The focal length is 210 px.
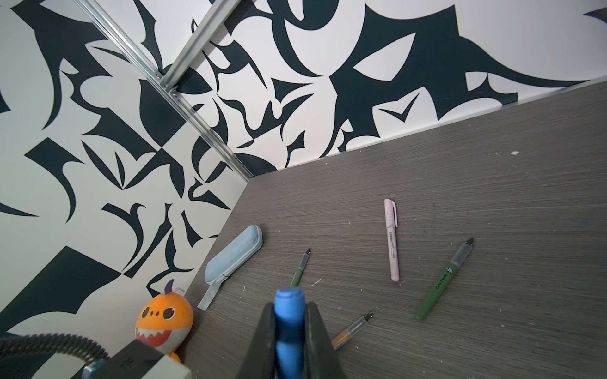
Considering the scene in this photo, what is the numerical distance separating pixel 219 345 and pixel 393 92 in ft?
1.999

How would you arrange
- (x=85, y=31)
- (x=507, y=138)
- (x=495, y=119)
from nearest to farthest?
(x=507, y=138), (x=495, y=119), (x=85, y=31)

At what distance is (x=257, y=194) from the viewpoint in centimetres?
73.2

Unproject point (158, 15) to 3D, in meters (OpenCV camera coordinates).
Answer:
(-0.331, -0.406, 0.526)

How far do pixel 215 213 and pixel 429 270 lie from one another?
676 millimetres

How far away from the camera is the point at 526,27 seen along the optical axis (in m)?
0.319

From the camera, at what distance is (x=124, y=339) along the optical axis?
0.555 m

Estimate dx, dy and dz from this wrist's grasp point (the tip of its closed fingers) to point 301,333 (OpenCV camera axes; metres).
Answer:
(0.003, 0.001, -0.012)

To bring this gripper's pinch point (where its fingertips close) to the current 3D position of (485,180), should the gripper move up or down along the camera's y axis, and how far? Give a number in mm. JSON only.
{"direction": "up", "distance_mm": 66}

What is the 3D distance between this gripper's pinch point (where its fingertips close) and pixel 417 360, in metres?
0.240

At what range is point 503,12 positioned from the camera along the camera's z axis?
31.8 cm

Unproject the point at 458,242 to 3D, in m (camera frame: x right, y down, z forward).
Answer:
(0.226, 0.064, 0.288)

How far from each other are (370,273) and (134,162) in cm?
66.8

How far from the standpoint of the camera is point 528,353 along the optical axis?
0.652ft

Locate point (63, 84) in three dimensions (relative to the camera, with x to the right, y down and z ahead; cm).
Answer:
(-55.6, -24.4, 51.4)

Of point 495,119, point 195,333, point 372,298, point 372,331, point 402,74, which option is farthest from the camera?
point 195,333

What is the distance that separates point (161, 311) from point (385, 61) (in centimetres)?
67.4

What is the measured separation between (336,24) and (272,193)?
1.407ft

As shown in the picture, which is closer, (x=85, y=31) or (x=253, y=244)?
(x=253, y=244)

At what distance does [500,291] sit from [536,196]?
5.07 inches

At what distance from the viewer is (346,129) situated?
1.852ft

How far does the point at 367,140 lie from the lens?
1.842 ft

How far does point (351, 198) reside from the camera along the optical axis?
0.458 metres

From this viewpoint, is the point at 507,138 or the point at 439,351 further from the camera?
the point at 507,138

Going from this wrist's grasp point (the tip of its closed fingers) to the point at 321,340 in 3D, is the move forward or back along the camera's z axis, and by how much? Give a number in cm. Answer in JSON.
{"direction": "back", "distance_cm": 2.5}

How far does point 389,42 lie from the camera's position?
39.7 cm

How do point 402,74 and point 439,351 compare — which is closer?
point 439,351
